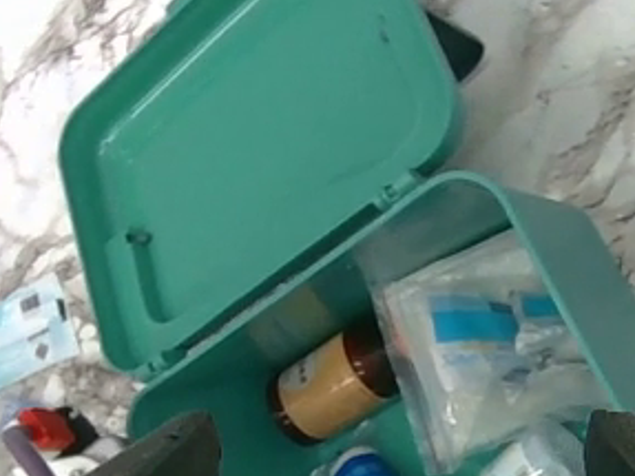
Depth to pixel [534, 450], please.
38.2 cm

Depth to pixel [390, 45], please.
38.6 cm

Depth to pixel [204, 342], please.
40.8 cm

